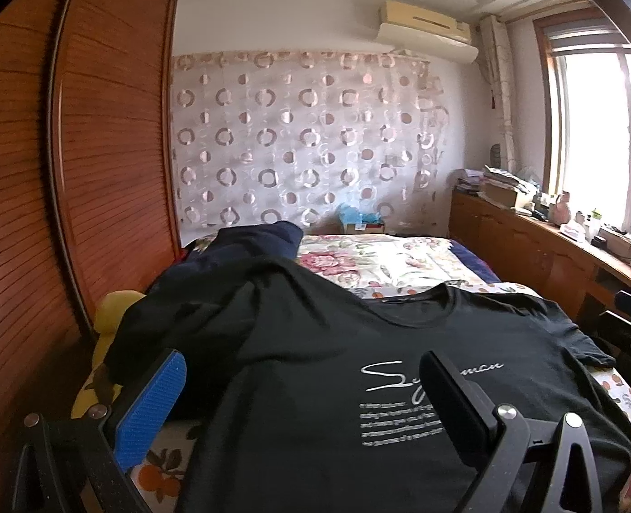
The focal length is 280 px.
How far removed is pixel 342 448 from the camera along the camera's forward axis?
0.197 meters

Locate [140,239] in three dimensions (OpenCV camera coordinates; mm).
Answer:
(-626, -72, 864)

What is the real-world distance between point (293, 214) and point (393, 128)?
1035 mm

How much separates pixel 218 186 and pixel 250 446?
80.88 inches

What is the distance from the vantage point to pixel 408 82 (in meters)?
1.795

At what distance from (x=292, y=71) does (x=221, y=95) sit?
0.551 m

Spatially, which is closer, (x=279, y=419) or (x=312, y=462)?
(x=312, y=462)

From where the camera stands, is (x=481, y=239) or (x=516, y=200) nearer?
(x=516, y=200)

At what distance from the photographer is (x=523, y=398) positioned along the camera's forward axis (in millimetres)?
226

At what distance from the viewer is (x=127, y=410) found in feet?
0.196

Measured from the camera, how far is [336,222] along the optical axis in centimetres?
219.3

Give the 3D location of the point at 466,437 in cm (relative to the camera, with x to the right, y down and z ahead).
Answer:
(4.8, 5.5, 6.4)

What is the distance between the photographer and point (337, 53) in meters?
1.686

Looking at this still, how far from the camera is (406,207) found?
2.183 metres

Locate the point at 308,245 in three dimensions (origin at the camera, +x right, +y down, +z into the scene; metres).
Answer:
(-0.038, -0.057, 1.432)

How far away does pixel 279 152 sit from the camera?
1.959 metres

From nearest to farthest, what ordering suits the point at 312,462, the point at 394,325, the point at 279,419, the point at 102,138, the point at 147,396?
the point at 147,396 < the point at 312,462 < the point at 279,419 < the point at 394,325 < the point at 102,138

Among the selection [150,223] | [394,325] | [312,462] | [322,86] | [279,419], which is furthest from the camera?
[322,86]

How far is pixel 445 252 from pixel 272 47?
6.001ft

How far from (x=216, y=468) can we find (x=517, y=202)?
203.3 centimetres

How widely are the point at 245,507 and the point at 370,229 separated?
6.407ft

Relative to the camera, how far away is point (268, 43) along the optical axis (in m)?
1.607

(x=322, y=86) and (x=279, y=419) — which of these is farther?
(x=322, y=86)
